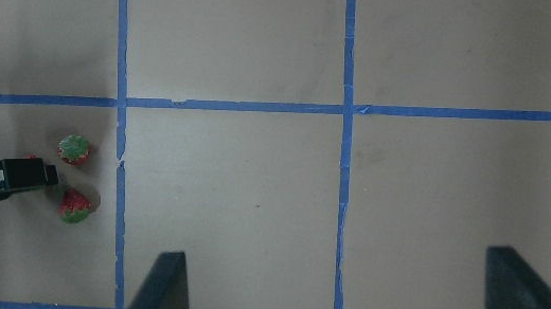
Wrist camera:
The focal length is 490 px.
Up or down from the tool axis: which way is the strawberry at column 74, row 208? down
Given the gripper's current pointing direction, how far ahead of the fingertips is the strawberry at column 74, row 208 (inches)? 13.6 in
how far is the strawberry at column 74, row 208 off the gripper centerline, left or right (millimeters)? left 249 mm
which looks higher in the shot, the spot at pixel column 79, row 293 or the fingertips the fingertips
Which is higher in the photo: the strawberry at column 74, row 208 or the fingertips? the strawberry at column 74, row 208
